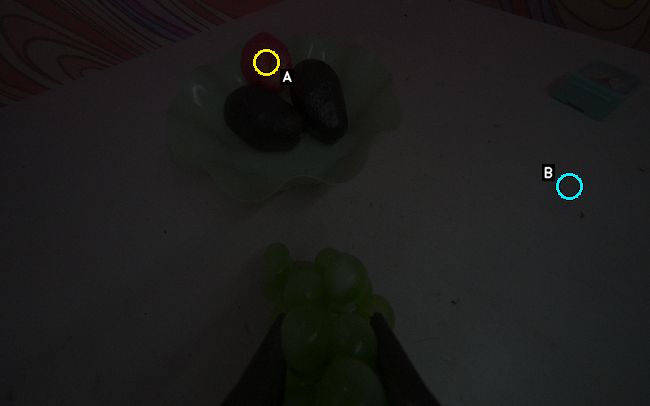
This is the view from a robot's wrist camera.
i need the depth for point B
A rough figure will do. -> 23 centimetres
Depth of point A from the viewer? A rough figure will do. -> 24 centimetres
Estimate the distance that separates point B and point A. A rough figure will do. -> 34 centimetres
